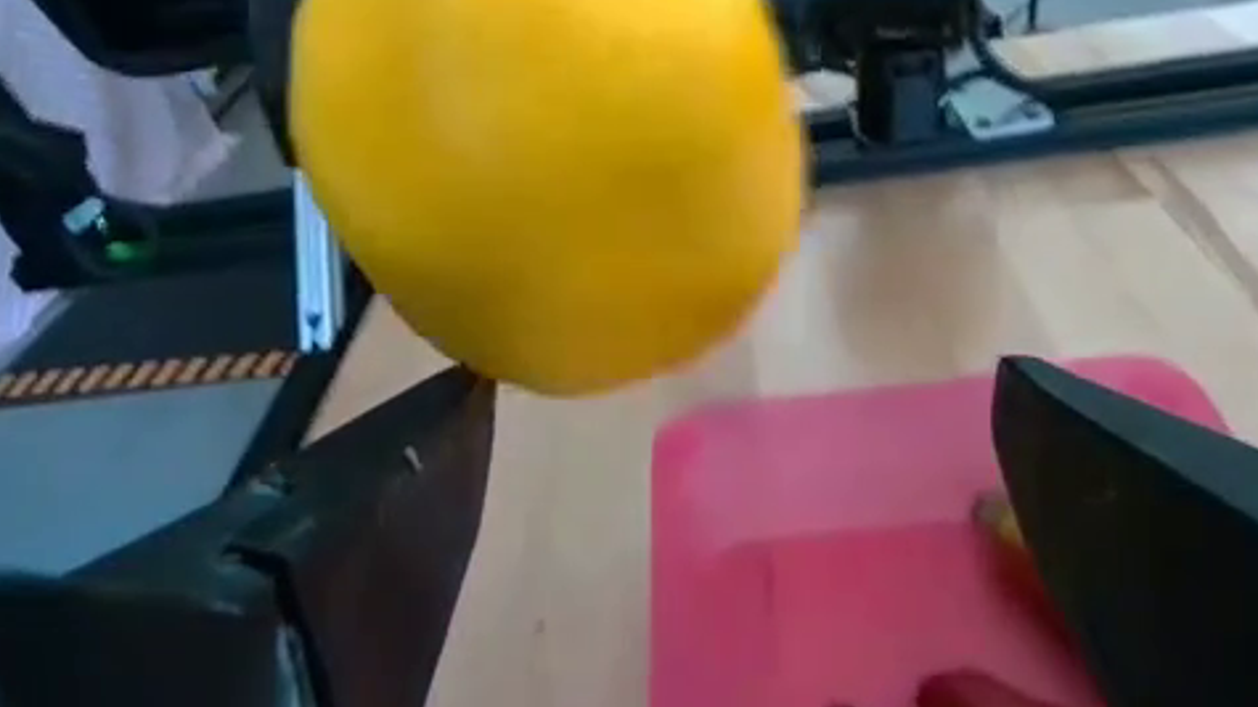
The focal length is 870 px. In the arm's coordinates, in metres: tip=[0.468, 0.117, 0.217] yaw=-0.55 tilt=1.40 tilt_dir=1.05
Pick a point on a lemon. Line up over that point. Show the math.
Lemon: at (549, 96)
Going straight down, the gripper lands at: (730, 412)
Gap right in the image ≈ -0.011 m
Gap up in the image ≈ -0.011 m (as if seen from straight overhead; perspective puts the point's pixel above the landing spot)
Image right, in the arm's axes = (cos(yaw), sin(yaw)) = (cos(-0.55), sin(-0.55)) = (0.853, -0.523)
Image up, in the arm's axes = (-sin(yaw), cos(yaw)) = (0.523, 0.853)
Move = gap right * image right + gap up * image up = -0.011 * (0.853, -0.523) + (-0.011) * (0.523, 0.853) = (-0.015, -0.004) m
New position = tip + move = (0.468, 0.117) + (-0.015, -0.004) = (0.453, 0.113) m
Distance to move = sqrt((-0.015)^2 + (-0.004)^2) = 0.016 m
Already lined up (within 0.02 m)? 0.016 < 0.02, so yes
